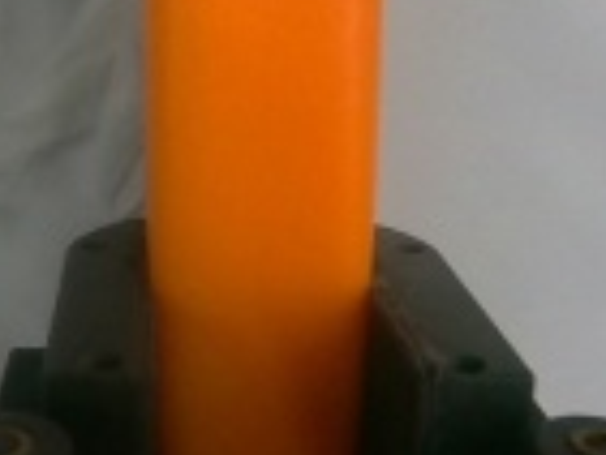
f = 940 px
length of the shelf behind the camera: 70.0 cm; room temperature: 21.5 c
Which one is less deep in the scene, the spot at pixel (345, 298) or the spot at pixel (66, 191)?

The spot at pixel (345, 298)

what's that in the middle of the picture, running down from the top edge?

a smooth orange bar or handle

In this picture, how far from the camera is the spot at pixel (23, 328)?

14.5 cm

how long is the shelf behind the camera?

the shelf behind the camera is 70.0 cm long.

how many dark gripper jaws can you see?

there are two dark gripper jaws.

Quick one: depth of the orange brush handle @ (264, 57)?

8.4 cm

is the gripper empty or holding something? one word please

holding

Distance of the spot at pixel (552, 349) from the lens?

17.5 cm

